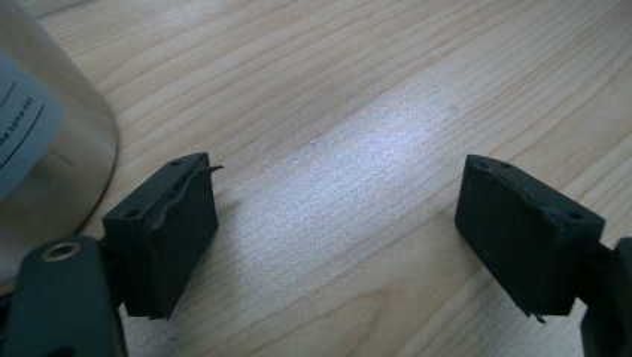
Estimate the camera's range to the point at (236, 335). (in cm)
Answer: Around 9.0 centimeters.
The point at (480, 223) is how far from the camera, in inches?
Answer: Maybe 3.2 inches.
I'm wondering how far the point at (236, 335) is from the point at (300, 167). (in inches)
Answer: I get 2.2 inches.
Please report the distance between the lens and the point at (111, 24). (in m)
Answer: That's 0.140 meters.
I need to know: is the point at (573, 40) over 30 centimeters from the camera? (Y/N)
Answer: N
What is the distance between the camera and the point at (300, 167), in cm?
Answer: I'd say 11.3 centimeters.
